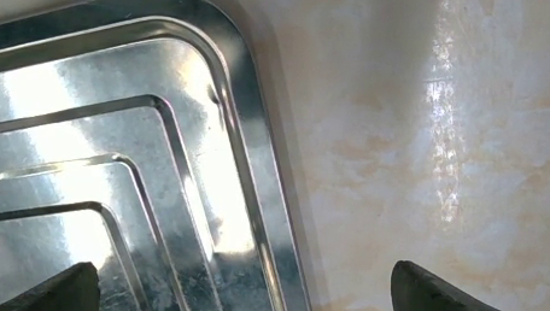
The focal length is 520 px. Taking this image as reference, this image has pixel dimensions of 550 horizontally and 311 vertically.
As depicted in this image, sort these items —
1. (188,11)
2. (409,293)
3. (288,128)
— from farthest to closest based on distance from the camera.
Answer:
(288,128) → (188,11) → (409,293)

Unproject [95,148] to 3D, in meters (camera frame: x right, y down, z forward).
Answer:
(-0.080, -0.003, 0.232)

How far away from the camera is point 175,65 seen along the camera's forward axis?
212 mm

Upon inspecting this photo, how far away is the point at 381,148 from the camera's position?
0.708 ft

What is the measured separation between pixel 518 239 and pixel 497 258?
0.012 meters

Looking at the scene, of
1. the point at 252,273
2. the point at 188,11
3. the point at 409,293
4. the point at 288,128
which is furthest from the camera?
the point at 252,273

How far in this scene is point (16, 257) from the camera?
0.263m

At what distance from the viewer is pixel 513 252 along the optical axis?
0.227 m

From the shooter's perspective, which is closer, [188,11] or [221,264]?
[188,11]

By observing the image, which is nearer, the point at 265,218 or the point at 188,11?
the point at 188,11

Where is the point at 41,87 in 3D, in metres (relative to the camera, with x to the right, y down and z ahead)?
(-0.101, -0.029, 0.224)

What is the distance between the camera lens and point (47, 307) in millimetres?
105

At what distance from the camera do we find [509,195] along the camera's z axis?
0.217m

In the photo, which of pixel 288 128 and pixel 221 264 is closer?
pixel 288 128

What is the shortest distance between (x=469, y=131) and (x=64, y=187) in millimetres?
181

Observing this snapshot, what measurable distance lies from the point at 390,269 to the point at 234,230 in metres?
0.074

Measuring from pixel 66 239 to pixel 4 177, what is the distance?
42mm

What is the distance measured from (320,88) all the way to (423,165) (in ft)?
0.175

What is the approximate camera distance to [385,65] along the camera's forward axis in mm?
203

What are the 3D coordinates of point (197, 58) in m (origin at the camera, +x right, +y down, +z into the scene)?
(-0.031, -0.038, 0.210)

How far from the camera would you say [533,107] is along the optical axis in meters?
0.202

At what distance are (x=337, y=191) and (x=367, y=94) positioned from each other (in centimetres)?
4.4

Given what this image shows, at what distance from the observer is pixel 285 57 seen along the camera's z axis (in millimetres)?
207
